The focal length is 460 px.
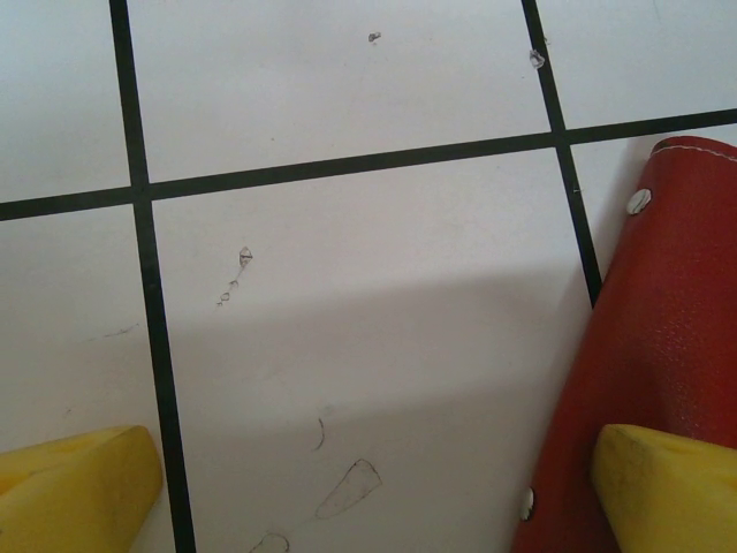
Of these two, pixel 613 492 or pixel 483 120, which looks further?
pixel 483 120

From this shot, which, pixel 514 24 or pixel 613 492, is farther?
pixel 514 24

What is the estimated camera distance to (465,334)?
10.3cm

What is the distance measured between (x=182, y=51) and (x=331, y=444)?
0.095 metres

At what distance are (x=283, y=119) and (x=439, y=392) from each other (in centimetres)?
7.1

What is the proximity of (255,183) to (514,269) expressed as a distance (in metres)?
0.063

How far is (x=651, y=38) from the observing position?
0.387 feet

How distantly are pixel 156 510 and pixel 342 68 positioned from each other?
10.5 centimetres

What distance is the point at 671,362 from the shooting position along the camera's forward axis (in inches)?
3.75

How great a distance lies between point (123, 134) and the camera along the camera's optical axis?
0.331 feet

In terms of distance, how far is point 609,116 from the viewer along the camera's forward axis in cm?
11.4

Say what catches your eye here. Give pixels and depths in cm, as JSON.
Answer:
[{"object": "card holder", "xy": [668, 311], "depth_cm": 9.7}]

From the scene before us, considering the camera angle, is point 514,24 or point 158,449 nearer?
point 158,449

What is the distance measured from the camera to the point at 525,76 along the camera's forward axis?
0.113 m

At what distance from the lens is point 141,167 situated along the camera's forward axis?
0.100 meters

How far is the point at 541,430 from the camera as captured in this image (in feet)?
0.335

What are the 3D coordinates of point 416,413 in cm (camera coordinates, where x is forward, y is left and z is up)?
(10.0, -1.1, -2.9)

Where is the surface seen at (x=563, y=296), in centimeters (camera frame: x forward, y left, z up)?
(10.6, -4.6, -0.4)
